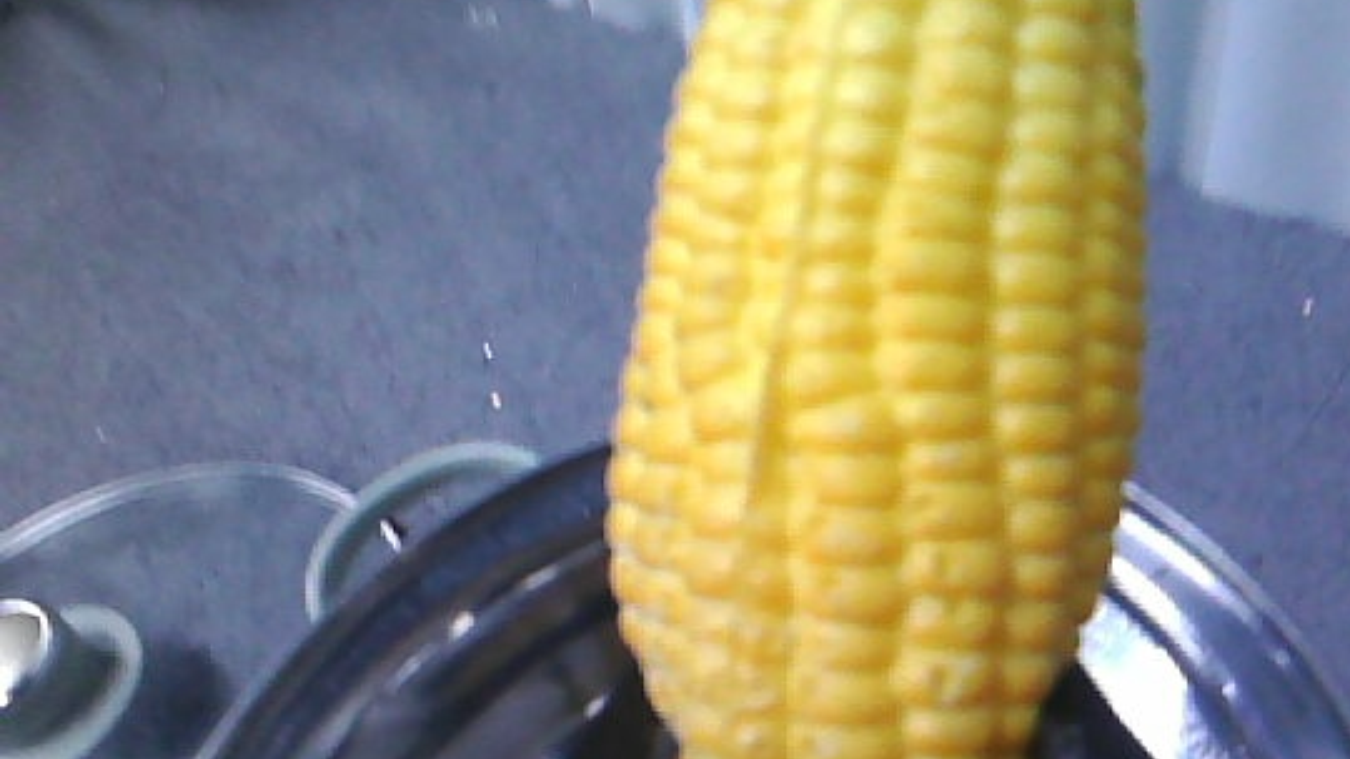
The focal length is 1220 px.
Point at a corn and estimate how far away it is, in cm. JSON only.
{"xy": [877, 432], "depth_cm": 7.8}
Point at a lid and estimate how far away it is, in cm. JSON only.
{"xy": [113, 667], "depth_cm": 45.6}
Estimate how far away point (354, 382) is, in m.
0.565
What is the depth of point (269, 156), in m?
0.725
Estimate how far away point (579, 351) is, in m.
0.556
